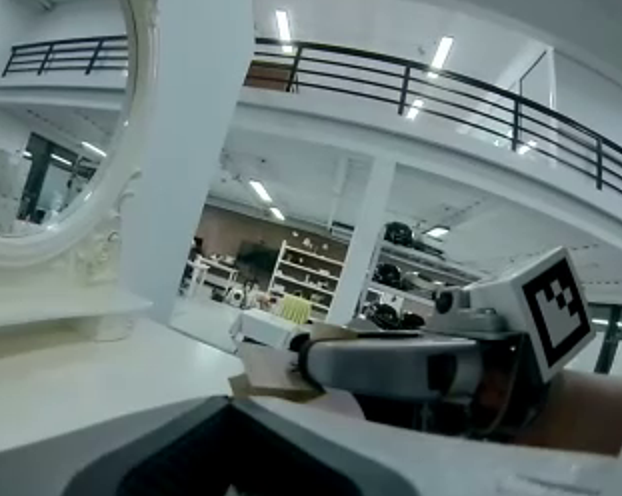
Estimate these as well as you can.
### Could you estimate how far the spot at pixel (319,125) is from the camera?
3049 mm

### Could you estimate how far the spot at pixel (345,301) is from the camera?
3033 mm

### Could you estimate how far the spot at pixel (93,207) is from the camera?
543 mm

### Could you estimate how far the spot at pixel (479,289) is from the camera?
213 mm

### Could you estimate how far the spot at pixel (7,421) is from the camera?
217 mm

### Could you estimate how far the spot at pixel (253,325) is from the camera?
3452 mm

